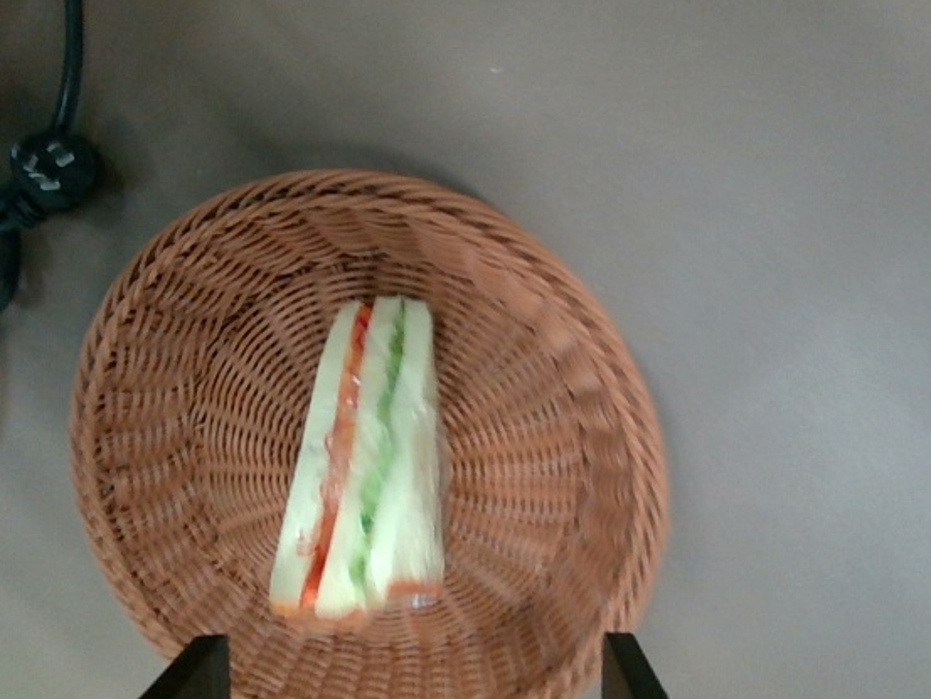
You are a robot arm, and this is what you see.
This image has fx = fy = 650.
<question>Does the sandwich measure more than 4 in in width?</question>
<answer>nope</answer>
<question>Pretend the robot grabs the sandwich and brings it to the basket at (206,336). Does the gripper carry it left or right in the frame?</question>
<answer>left</answer>
<question>vertically in the picture, does the basket at (206,336) go down or up to reach the sandwich?</question>
<answer>down</answer>
